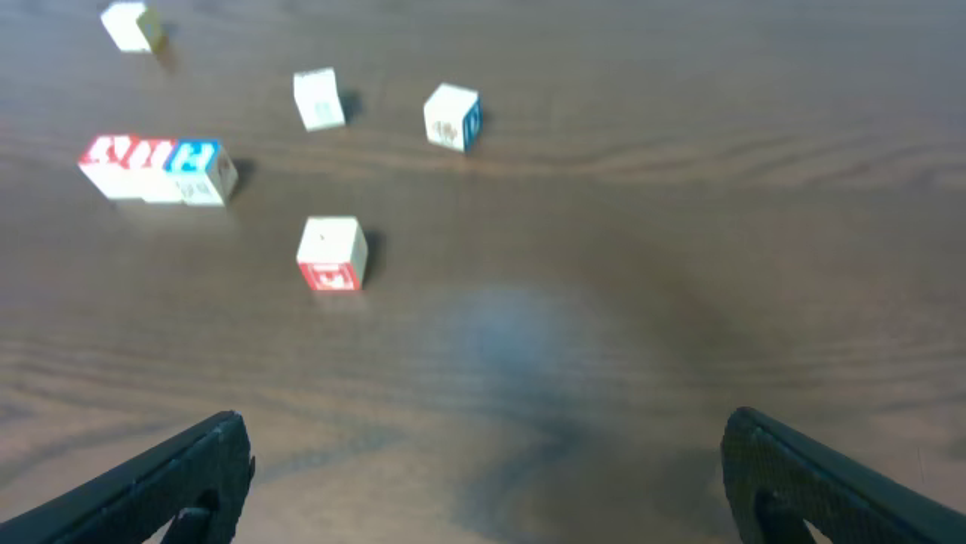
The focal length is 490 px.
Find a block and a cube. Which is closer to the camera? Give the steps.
Block: at (334, 250), depth ≈ 27.0 cm
Cube: at (317, 91), depth ≈ 35.8 cm
Comparison: 27.0 < 35.8
Closer: block
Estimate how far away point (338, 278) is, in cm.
27.9
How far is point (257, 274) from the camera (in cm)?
30.0
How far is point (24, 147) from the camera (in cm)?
37.9
